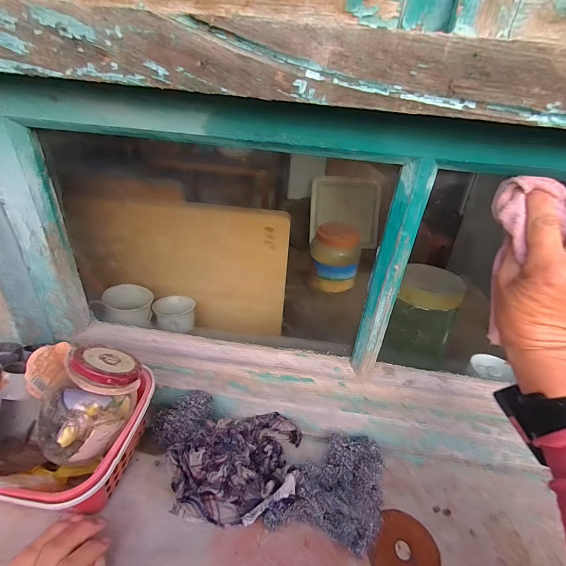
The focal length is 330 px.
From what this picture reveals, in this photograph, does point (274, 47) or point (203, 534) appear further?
point (203, 534)

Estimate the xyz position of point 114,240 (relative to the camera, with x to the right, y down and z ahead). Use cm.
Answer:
(-29.0, -7.3, 57.0)

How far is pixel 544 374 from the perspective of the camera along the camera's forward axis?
10.43 inches

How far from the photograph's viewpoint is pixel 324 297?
1.006 metres

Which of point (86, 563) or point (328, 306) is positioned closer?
point (86, 563)

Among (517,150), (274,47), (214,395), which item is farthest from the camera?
(214,395)

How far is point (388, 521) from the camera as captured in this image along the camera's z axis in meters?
0.352

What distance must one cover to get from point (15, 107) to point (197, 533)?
1.458ft

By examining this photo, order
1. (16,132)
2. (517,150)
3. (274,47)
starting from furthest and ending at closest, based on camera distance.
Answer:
(16,132)
(517,150)
(274,47)

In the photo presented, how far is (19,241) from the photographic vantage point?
380mm

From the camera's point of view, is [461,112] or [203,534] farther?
[203,534]

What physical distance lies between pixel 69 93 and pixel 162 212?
25.4 cm

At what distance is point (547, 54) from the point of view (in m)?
0.210

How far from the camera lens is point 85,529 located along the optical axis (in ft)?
1.006

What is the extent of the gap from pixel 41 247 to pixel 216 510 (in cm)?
35.3

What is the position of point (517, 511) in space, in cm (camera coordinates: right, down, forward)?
(26.1, 25.4, 36.8)

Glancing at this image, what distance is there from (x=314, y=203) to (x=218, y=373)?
2.523 m

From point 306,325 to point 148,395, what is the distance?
687mm

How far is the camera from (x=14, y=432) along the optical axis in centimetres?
34.2

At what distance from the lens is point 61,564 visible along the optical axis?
276mm

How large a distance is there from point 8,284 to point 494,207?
526mm

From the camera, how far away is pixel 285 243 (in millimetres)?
543

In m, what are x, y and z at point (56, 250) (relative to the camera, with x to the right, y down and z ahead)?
(-0.268, -0.038, 0.391)
